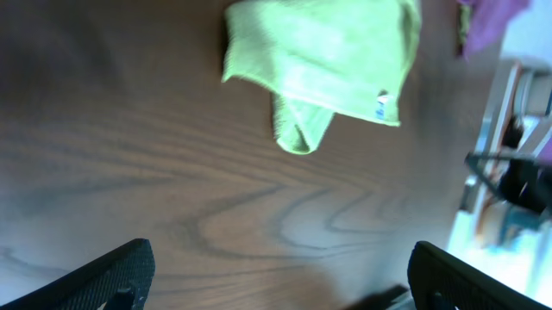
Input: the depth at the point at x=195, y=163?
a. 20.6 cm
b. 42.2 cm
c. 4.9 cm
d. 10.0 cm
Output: a. 20.6 cm
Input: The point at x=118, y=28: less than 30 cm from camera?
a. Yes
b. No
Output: a. Yes
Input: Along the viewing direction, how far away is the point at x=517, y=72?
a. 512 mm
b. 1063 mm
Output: b. 1063 mm
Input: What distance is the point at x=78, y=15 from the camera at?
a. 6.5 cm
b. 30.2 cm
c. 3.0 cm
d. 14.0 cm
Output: d. 14.0 cm
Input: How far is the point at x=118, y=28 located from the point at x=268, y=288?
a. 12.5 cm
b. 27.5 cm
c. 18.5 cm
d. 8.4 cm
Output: b. 27.5 cm
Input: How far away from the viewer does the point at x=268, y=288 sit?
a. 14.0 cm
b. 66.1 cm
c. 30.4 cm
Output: c. 30.4 cm
